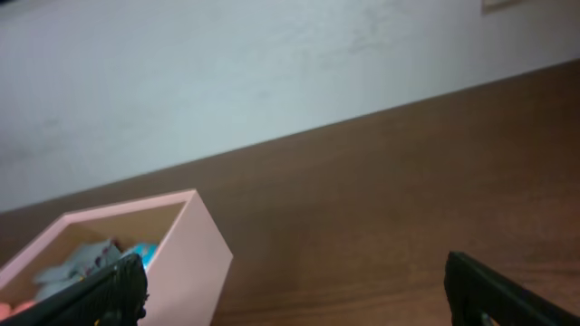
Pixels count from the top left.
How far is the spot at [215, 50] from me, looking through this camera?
56.3cm.
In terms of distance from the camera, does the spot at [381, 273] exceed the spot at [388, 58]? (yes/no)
No.
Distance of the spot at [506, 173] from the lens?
34.1cm.
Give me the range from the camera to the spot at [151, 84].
59.2cm.
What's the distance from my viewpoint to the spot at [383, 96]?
60.8cm.
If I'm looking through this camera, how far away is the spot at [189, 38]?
55.4cm.
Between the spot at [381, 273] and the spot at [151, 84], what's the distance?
54.7cm.
